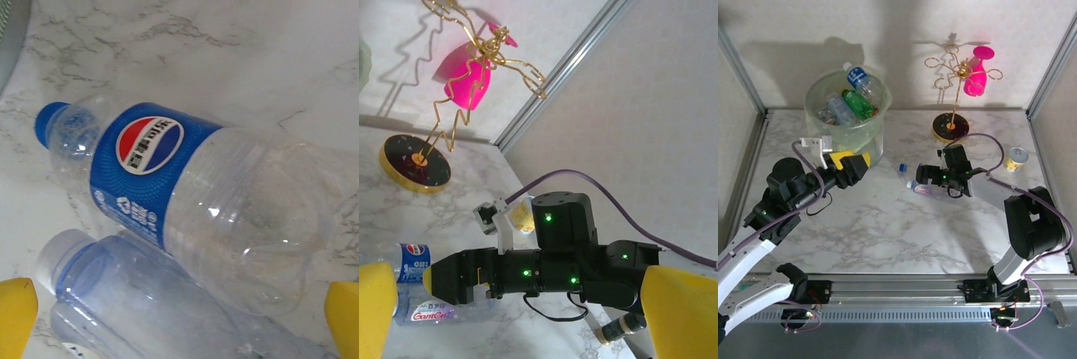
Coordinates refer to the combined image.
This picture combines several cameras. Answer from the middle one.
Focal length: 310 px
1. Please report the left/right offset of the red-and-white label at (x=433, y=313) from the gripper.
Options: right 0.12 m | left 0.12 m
left 0.12 m
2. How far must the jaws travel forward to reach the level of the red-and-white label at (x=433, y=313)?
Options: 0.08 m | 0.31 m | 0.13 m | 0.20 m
0.20 m
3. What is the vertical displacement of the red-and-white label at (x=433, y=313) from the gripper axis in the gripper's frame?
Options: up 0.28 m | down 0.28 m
down 0.28 m
